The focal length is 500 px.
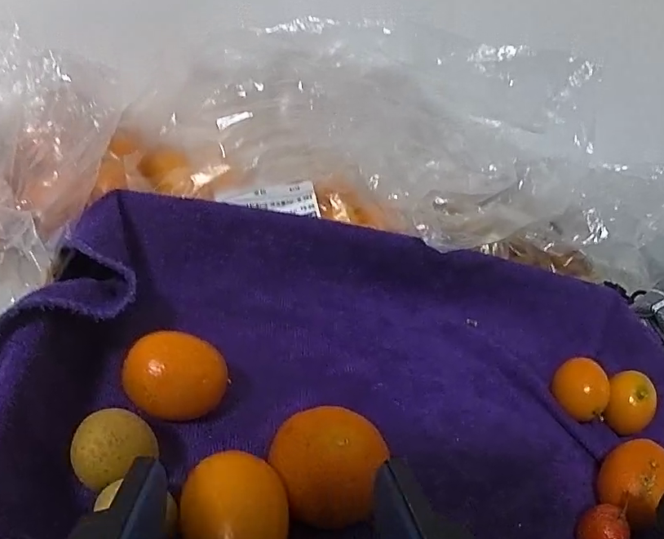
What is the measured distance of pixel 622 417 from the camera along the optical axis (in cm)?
21.7

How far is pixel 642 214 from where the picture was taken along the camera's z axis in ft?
0.99

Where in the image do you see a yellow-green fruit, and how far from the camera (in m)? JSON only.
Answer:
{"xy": [113, 447], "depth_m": 0.128}

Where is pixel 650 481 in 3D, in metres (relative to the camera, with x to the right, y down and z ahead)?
(0.137, 0.081, 0.166)

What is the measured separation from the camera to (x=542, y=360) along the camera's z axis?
0.861 ft

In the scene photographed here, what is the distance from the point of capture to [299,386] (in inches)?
7.80

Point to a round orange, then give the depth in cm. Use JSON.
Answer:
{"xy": [329, 466], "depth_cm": 13.9}

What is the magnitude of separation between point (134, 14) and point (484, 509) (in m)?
0.34

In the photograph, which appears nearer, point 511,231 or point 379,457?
point 379,457

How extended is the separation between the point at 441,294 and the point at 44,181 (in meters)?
0.22

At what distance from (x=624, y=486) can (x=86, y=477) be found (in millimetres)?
203

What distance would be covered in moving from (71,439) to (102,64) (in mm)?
257

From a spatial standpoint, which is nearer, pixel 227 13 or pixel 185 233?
pixel 185 233

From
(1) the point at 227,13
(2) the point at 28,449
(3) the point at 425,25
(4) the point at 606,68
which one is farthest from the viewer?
(4) the point at 606,68

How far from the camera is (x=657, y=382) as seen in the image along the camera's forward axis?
251mm

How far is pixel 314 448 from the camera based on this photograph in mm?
141

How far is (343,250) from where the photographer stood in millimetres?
260

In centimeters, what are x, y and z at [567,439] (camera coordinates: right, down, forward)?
(11.6, 7.8, 21.6)

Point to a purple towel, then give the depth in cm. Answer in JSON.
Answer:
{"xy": [360, 307], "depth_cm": 25.8}

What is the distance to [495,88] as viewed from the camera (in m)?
0.30

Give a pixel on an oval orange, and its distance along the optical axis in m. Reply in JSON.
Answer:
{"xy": [234, 524], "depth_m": 0.112}
